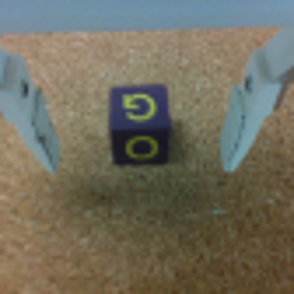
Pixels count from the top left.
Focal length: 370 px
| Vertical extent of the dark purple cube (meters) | 0.035 |
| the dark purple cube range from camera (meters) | 0.207 |
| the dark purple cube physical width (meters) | 0.033 |
